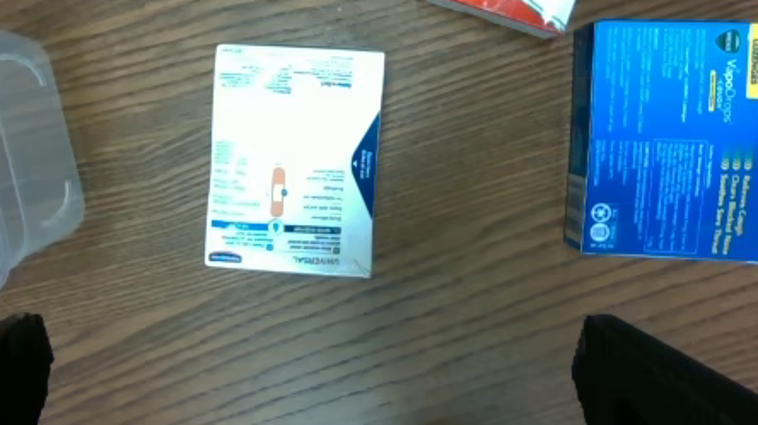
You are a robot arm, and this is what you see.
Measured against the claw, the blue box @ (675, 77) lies right.
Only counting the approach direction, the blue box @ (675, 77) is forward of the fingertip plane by 17.5 cm.
